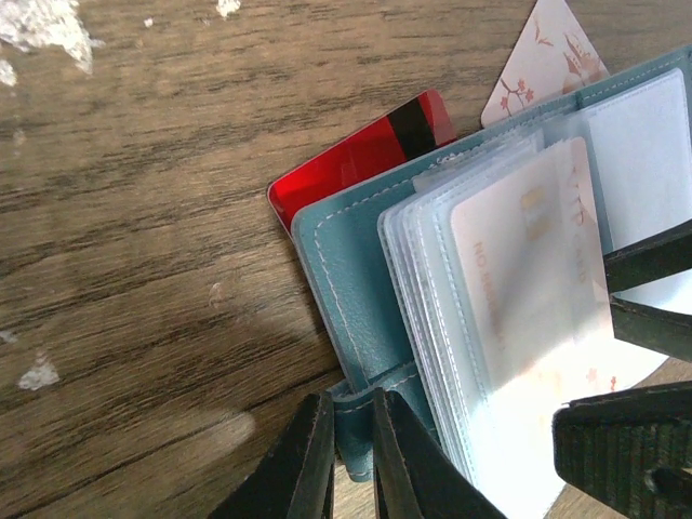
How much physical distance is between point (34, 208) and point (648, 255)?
0.143 metres

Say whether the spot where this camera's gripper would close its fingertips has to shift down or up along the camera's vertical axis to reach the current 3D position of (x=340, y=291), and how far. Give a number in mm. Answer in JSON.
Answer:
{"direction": "up", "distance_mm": 29}

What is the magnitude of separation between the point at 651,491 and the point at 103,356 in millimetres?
97

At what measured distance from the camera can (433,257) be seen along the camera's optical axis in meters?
0.081

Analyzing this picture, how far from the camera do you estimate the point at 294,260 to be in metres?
0.091

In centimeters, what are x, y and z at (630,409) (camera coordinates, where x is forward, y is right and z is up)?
(7.0, 4.7, -2.5)

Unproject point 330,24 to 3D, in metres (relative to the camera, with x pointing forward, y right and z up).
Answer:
(0.091, -0.004, 0.052)

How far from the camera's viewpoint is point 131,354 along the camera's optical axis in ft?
0.250

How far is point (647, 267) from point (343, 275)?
0.298 ft

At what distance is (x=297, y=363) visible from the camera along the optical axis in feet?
0.307

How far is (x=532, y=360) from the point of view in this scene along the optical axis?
0.101 metres

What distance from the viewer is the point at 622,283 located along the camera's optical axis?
0.123m

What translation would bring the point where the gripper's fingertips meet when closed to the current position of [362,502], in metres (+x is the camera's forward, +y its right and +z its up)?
(0.010, 0.002, -0.025)

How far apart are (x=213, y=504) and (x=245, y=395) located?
0.91 inches

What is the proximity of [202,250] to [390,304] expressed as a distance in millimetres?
40

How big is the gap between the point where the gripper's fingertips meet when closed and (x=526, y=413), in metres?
0.042

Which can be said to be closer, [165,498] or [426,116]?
[165,498]

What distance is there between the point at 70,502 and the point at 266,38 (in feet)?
0.306

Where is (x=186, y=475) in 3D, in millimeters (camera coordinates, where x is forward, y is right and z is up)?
(83, -32, -42)

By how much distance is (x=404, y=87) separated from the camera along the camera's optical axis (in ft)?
0.337

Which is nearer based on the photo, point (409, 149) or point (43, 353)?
point (43, 353)

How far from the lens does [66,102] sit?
2.69 inches

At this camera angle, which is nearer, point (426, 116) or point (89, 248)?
point (89, 248)

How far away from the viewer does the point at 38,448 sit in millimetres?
70

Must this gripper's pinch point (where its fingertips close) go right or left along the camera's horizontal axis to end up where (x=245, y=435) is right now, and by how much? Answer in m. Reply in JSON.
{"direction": "left", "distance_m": 0.023}
